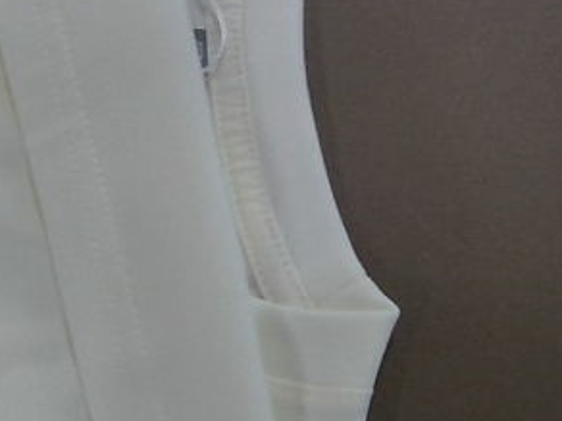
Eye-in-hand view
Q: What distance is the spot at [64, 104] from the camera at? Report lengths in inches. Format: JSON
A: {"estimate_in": 10.2}
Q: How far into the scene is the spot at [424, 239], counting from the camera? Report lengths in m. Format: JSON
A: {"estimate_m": 0.244}
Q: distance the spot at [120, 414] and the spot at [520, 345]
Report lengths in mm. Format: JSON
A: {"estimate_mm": 110}
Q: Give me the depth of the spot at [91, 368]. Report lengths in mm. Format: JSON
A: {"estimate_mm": 247}
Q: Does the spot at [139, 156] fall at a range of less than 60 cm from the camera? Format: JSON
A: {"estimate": true}
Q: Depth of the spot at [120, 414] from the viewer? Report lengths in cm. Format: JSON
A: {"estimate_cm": 24.3}
